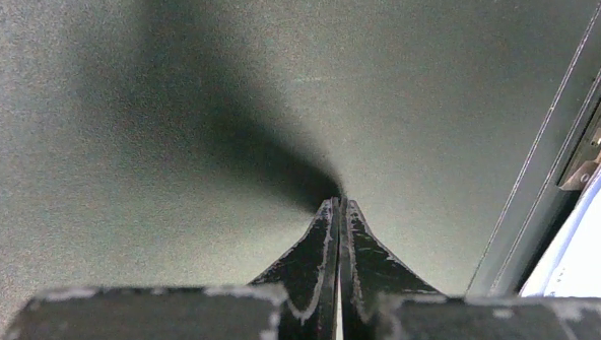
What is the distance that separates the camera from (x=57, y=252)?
5.11 inches

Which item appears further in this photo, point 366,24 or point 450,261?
point 450,261

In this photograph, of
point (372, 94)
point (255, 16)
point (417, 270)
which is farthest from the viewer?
point (417, 270)

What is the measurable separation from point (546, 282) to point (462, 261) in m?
0.065

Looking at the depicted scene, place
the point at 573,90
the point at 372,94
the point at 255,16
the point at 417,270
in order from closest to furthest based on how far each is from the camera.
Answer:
the point at 255,16
the point at 372,94
the point at 573,90
the point at 417,270

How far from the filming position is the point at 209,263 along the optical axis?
149 millimetres

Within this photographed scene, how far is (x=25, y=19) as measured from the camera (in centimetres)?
9.8

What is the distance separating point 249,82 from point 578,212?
17.3 cm

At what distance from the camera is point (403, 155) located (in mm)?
151

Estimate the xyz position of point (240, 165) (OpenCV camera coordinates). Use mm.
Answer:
(-17, -1, 133)

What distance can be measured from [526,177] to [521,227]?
0.102 feet

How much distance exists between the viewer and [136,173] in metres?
0.124

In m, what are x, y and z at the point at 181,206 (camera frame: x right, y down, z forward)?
(-0.035, 0.011, 0.134)

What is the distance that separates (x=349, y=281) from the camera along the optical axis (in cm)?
8.3

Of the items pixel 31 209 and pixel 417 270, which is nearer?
pixel 31 209

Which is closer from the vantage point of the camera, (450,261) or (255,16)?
(255,16)

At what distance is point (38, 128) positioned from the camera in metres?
0.111

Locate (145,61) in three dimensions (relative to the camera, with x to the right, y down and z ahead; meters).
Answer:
(-0.037, -0.026, 0.110)

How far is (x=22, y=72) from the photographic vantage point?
10.4 cm

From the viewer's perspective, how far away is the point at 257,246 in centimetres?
15.1

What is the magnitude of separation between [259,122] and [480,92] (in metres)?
0.078

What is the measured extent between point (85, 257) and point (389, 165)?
3.85 inches

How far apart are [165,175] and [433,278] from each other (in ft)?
0.418
